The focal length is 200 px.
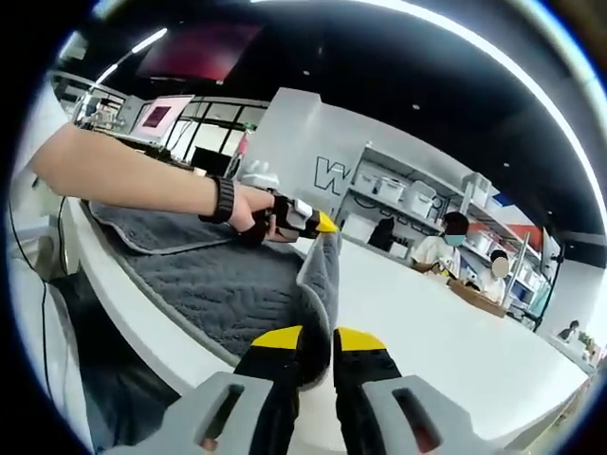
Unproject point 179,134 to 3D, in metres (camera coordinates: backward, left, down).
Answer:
(-3.553, 3.331, -2.534)

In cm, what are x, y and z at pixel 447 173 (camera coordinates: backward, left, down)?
(-260.1, -210.5, -102.7)

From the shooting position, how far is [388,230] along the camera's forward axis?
2.50 m

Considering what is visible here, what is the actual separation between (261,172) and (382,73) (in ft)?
8.14

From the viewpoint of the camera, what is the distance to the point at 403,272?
0.81 meters

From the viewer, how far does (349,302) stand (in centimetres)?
26.9

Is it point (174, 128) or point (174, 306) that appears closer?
point (174, 306)

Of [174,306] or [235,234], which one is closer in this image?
[174,306]

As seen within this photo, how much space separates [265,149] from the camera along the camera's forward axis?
276.2 cm

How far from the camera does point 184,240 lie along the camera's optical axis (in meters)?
0.21

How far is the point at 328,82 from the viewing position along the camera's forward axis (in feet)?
7.41

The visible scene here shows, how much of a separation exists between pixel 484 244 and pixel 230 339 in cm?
322.0

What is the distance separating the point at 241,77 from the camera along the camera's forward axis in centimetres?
252.0

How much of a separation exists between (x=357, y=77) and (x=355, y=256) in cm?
252.7

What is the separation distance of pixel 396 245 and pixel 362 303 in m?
2.46

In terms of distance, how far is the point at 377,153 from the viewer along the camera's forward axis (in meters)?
2.26

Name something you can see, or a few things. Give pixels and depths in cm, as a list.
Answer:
- grey quilted towel [205,274]: 17.5 cm
- long white table [445,321]: 33.3 cm
